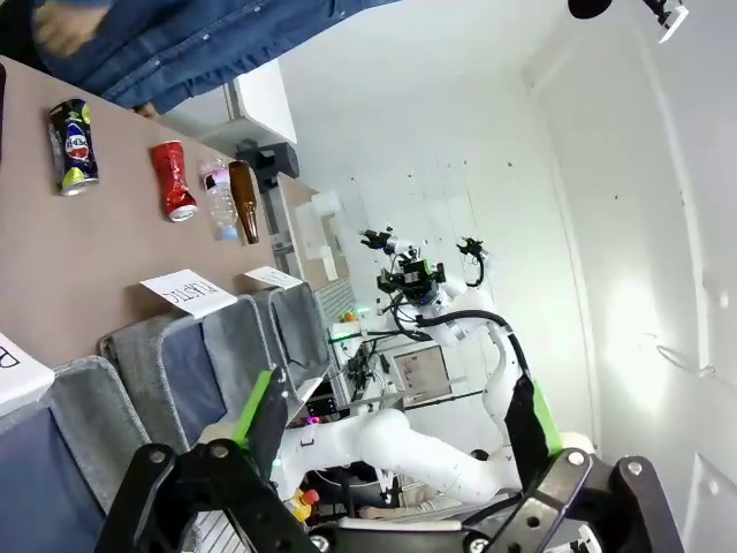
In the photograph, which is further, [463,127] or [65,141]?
[463,127]

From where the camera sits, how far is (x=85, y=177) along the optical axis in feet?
1.35

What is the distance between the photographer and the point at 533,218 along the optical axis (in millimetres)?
2714

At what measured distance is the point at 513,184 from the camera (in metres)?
2.71

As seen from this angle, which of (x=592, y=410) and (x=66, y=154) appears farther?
(x=592, y=410)

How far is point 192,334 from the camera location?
631mm

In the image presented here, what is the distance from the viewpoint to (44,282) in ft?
1.25

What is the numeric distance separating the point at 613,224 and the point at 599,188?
0.748ft

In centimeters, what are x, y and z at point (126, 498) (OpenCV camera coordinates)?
(-5.4, 4.9, 7.7)

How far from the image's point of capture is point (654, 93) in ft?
4.61

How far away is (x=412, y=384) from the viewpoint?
242.1cm

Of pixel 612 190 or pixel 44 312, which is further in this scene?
pixel 612 190

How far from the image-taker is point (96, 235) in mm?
481

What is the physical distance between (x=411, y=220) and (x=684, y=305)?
1820 mm

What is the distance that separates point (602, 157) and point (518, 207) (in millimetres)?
776

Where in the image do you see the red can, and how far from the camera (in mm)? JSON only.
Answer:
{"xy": [174, 180], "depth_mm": 638}

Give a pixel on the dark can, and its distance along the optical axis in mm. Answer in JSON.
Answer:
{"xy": [73, 145], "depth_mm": 400}

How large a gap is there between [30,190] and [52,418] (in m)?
0.26

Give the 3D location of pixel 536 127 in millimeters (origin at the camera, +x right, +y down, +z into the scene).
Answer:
(1237, -1114, 2628)
